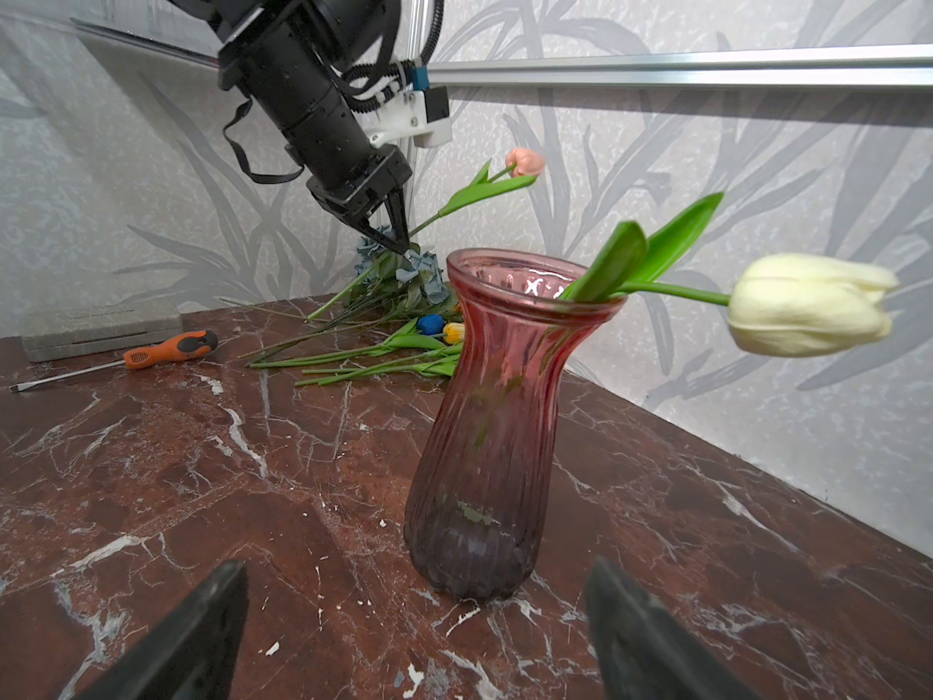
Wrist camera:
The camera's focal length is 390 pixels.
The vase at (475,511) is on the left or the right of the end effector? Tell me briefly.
Right!
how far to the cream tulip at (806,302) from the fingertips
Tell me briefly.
Approximately 15.3 cm.
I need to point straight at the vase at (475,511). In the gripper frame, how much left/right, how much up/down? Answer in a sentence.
Move the gripper 4.2 cm to the right and 10.7 cm down.
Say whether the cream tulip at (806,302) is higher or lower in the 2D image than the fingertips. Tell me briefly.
The cream tulip at (806,302) is higher in the 2D image.
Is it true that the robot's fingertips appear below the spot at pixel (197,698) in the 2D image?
No.
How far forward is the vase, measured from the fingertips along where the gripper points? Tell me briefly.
The vase: 11.6 cm.
